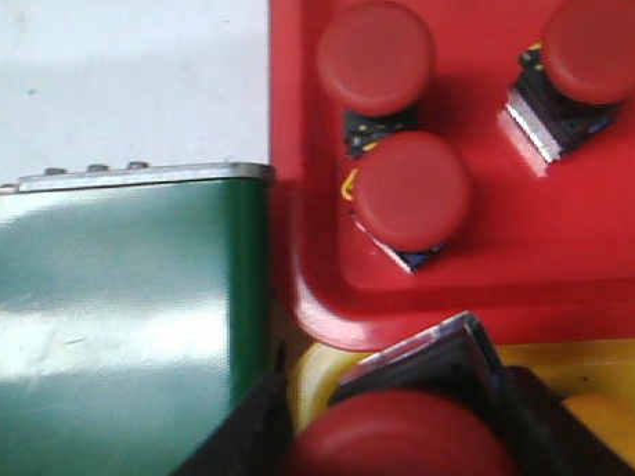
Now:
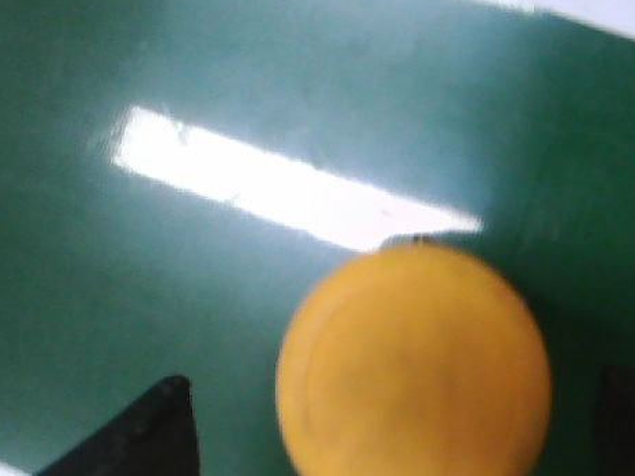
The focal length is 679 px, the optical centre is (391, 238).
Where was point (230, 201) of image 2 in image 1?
out of view
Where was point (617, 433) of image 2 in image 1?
on the gripper
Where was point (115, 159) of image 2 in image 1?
out of view
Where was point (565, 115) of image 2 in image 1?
out of view
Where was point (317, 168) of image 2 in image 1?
out of view
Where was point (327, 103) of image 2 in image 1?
out of view
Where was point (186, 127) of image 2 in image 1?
out of view
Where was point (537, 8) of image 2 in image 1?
out of view
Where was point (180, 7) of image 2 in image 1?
out of view
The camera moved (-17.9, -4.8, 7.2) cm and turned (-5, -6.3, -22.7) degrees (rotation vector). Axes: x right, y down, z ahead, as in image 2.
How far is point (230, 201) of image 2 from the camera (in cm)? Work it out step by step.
Match in image 1: out of view, so can't triangulate
Depth by eye ≈ 17.0 cm
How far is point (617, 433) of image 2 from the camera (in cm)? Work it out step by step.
Match in image 1: it moves with the camera, so can't triangulate
Depth by eye ≈ 10.5 cm
